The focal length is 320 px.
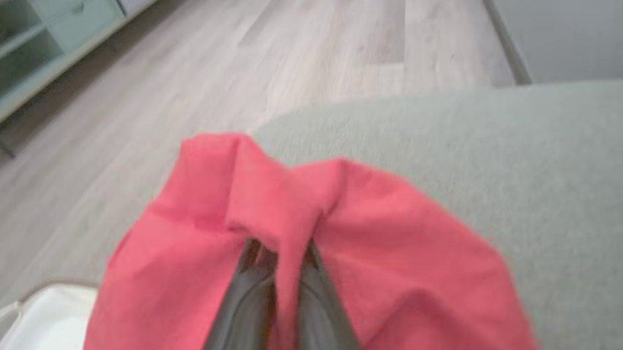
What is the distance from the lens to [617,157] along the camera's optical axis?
8.30 inches

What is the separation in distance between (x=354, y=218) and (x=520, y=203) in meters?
0.131

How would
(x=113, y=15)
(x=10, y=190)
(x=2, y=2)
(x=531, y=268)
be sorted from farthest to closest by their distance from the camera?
(x=113, y=15), (x=2, y=2), (x=10, y=190), (x=531, y=268)

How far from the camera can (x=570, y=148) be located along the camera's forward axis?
22.3cm

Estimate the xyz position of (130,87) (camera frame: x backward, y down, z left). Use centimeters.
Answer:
(-140.0, -39.8, 81.9)

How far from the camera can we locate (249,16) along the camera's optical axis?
1.735m

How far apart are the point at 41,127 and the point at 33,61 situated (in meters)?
0.396

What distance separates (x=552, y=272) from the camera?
0.548 ft

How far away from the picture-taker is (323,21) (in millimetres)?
1460

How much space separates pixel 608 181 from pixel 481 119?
0.294ft

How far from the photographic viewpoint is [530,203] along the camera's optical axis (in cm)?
19.8

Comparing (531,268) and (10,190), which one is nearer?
(531,268)

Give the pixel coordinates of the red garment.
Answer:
(397, 275)

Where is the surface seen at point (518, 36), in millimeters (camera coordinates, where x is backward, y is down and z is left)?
(-794, -320, -476)

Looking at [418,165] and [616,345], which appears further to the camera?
[418,165]

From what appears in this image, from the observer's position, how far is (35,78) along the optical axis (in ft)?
4.223

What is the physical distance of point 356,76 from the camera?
3.553ft

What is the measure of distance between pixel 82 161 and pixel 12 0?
86.8 cm
